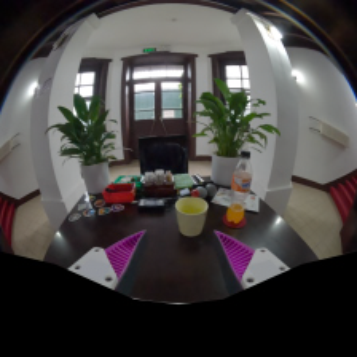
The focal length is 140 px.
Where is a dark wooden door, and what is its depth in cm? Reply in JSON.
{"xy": [160, 96], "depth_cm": 312.8}
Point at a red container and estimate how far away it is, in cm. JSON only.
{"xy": [118, 193], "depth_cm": 47.1}
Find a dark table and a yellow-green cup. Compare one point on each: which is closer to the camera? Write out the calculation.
Dark table: at (175, 274), depth ~ 22.5 cm
Yellow-green cup: at (191, 216), depth ~ 29.6 cm
Compare the depths: 22.5 < 29.6
Answer: dark table
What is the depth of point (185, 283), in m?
0.207
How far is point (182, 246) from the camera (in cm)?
30.0
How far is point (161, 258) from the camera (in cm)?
26.4
